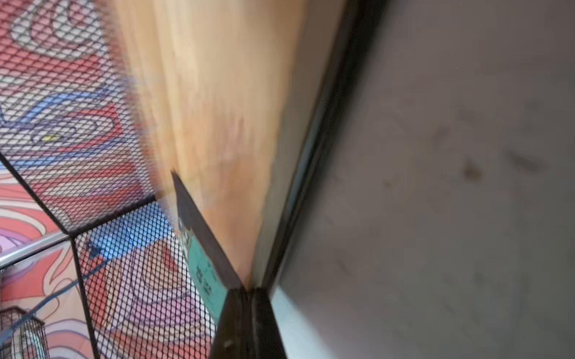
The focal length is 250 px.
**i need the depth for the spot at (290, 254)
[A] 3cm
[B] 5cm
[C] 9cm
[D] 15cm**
C

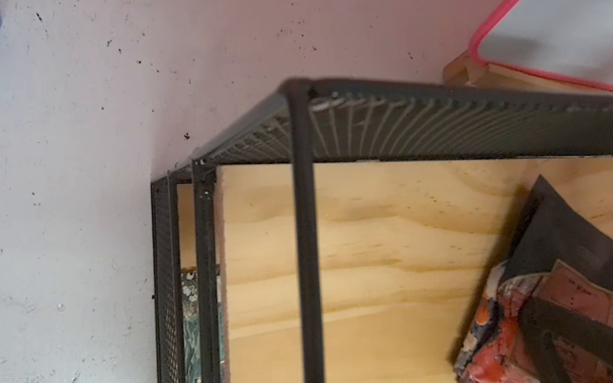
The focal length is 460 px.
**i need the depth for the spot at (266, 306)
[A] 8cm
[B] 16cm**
B

